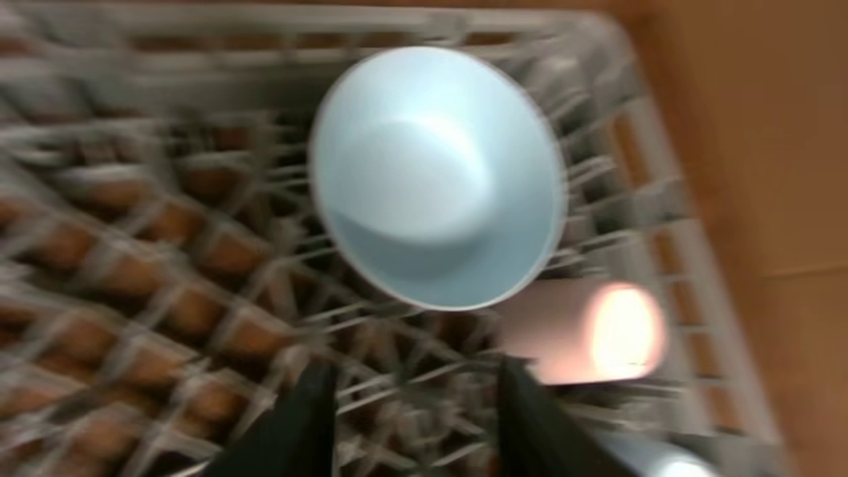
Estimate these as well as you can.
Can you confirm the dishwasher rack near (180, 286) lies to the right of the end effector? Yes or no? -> no
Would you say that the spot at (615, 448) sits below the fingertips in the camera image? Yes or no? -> yes
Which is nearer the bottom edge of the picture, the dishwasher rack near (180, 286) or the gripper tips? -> the gripper tips
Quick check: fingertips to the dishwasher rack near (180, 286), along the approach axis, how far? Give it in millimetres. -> 141 millimetres
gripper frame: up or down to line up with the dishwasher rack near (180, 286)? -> down
